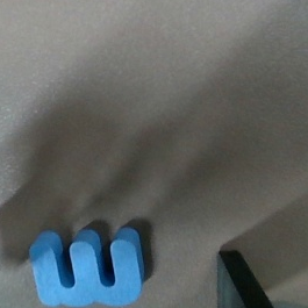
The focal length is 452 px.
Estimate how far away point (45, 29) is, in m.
0.14
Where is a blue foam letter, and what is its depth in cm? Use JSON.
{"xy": [89, 269], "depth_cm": 14.5}
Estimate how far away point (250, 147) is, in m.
0.14
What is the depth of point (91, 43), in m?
0.14
